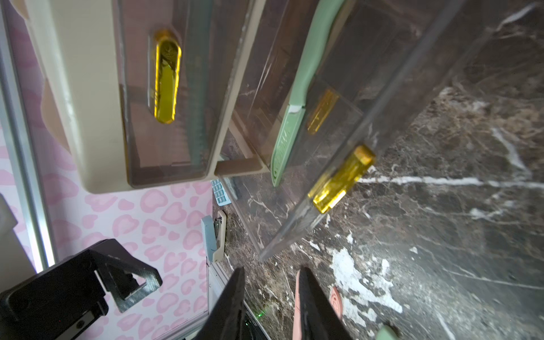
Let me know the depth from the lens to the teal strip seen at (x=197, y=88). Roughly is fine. 131 millimetres
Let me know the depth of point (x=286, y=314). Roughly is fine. 379 millimetres
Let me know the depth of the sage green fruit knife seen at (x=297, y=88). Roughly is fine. 175 millimetres
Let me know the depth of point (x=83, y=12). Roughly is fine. 83 millimetres
